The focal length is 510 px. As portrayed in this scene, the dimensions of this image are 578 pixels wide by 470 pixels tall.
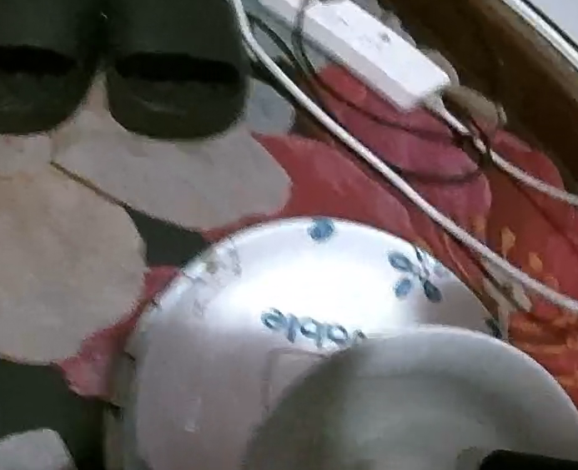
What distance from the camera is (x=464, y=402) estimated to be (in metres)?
0.155

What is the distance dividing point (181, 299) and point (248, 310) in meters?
0.041

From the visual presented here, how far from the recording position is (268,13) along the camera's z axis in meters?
0.458

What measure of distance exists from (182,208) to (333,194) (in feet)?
0.339

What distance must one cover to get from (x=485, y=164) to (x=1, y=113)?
1.255ft

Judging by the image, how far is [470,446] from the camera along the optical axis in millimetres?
153

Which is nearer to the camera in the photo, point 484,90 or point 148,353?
point 148,353

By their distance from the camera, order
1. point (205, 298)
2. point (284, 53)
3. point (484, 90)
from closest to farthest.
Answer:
point (205, 298), point (284, 53), point (484, 90)

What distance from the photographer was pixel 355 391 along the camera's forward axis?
151mm

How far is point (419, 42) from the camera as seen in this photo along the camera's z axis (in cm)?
55.8

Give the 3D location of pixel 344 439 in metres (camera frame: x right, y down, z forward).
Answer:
(0.018, 0.062, 0.148)

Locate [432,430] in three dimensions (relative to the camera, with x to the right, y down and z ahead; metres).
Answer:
(0.048, 0.061, 0.154)

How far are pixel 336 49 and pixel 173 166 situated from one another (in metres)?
0.211

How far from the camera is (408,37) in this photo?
1.811 feet

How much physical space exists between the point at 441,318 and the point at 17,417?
0.673 feet

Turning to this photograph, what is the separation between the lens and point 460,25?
0.546 meters

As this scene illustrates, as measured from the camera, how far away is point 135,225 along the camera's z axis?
0.270m

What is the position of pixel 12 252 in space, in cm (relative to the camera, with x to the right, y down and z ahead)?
(-13.8, 0.4, 23.4)

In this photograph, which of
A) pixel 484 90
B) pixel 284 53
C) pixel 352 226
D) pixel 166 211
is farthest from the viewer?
pixel 484 90

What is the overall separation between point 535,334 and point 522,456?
0.785 ft

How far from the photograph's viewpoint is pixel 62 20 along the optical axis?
0.939 feet

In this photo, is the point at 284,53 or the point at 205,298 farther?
the point at 284,53

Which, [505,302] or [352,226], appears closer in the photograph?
[352,226]
